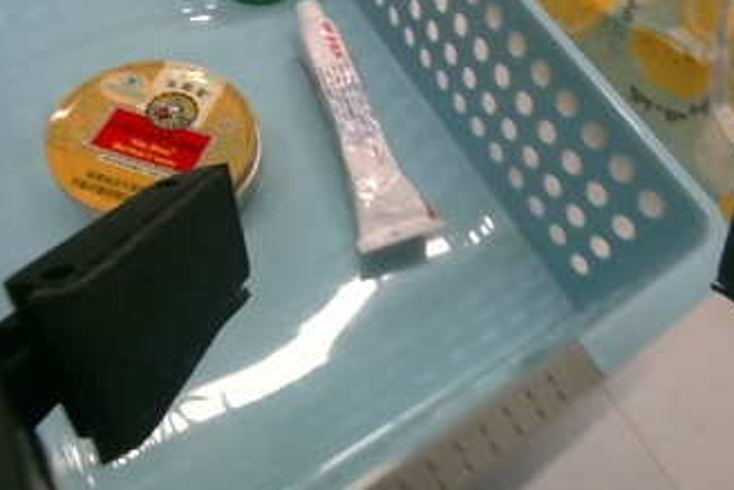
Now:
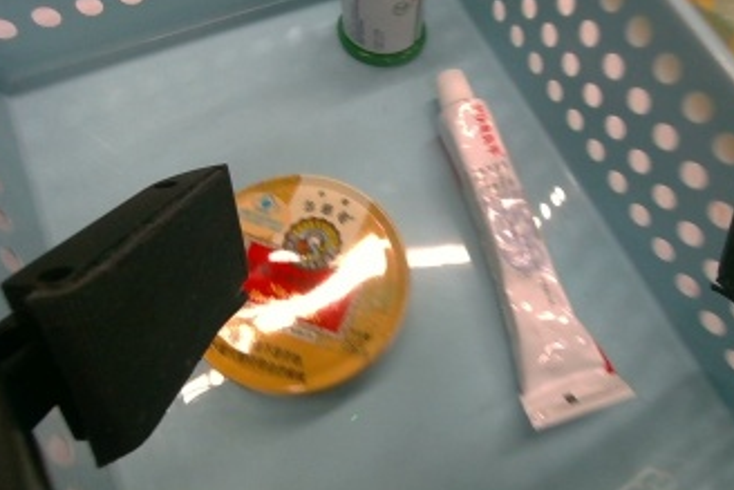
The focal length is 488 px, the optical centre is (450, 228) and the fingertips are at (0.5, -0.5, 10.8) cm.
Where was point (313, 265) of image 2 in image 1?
[172, 126]
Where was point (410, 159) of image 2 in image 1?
[274, 70]
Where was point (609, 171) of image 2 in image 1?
[436, 71]
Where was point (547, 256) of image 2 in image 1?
[379, 129]
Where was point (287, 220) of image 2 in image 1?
[150, 93]
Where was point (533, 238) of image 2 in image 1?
[368, 117]
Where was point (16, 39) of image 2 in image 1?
out of view
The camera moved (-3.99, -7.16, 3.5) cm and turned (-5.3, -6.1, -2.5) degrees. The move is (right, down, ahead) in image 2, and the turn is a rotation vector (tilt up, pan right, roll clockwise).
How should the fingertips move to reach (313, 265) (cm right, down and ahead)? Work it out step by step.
Same point in image 1: (172, 126)
Lens distortion: small
Corrected for the turn = (172, 126) rotated by (5.3, 6.1, 2.5) degrees = (237, 74)
Disparity in y = 74 - 265 = -191 px
Pixels from centre = 74 - 228 = -154 px
Depth = (focal length × move down - pixels from centre × move ahead) / disparity = (488 × (-7.16) - (-154) × 3.5) / (-191) = (-3494.08 - (-539)) / (-191) = -2955.08 / (-191) = 15.5 cm
Right of the camera = (x - centre x) × depth / focal length = (313 - 450) × 15.5 / 488 = -4.4 cm
Down from the camera = (y - centre y) × depth / focal length = (265 - 228) × 15.5 / 488 = 1.2 cm
From the fingertips = (right, down, depth) - fingertips = (-4.4, 1.2, 15.5) - (0.5, -0.5, 10.8) = (-4.9, 1.7, 4.7) cm
Between the fingers? no
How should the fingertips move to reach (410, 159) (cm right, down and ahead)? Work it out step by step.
Same point in image 1: (274, 70)
Lens distortion: small
Corrected for the turn = (274, 70) rotated by (5.3, 6.1, 2.5) degrees = (334, 18)
Disparity in y = 18 - 159 = -141 px
Pixels from centre = 18 - 228 = -210 px
Depth = (focal length × move down - pixels from centre × move ahead) / disparity = (488 × (-7.16) - (-210) × 3.5) / (-141) = (-3494.08 - (-735)) / (-141) = -2759.08 / (-141) = 19.6 cm
Right of the camera = (x - centre x) × depth / focal length = (410 - 450) × 19.6 / 488 = -1.6 cm
Down from the camera = (y - centre y) × depth / focal length = (159 - 228) × 19.6 / 488 = -2.8 cm
From the fingertips = (right, down, depth) - fingertips = (-1.6, -2.8, 19.6) - (0.5, -0.5, 10.8) = (-2.1, -2.3, 8.8) cm
Between the fingers? no
